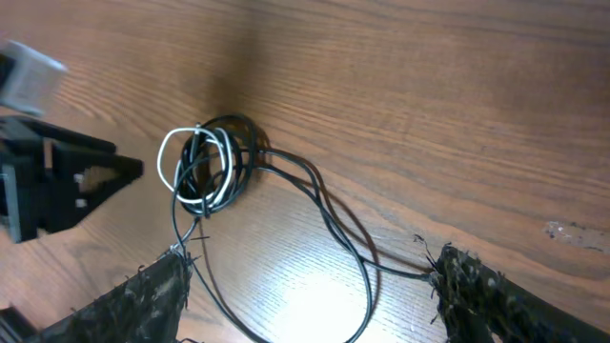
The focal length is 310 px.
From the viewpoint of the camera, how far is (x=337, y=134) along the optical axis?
0.324 metres

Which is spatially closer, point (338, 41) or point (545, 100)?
point (545, 100)

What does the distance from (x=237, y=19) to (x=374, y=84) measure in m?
0.204

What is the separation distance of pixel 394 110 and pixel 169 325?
269mm

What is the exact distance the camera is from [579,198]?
23.7 centimetres

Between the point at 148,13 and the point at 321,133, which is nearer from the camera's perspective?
the point at 321,133

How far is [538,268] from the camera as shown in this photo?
0.244m

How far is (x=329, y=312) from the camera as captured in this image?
0.314m

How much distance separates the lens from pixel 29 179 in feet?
0.677

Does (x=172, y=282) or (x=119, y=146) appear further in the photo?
(x=119, y=146)

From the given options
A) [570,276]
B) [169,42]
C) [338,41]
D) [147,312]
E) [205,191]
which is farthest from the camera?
[169,42]

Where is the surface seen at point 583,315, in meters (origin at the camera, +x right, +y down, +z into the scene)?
(0.212, 0.110, 0.231)

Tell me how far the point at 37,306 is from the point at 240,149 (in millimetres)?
497

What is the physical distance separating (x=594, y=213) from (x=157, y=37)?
0.539 m

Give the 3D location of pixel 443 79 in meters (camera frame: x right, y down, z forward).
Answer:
(0.131, -0.084, 0.285)

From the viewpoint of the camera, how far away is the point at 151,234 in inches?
16.89

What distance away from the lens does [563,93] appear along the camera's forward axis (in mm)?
246

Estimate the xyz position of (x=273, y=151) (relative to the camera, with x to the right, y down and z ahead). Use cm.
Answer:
(-3.3, -2.2, 35.4)

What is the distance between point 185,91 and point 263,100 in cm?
12.9

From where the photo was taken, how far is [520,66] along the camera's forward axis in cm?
26.0

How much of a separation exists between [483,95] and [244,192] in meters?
0.265

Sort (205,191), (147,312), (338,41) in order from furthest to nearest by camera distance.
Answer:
(205,191)
(338,41)
(147,312)

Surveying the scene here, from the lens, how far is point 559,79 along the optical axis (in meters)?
0.248
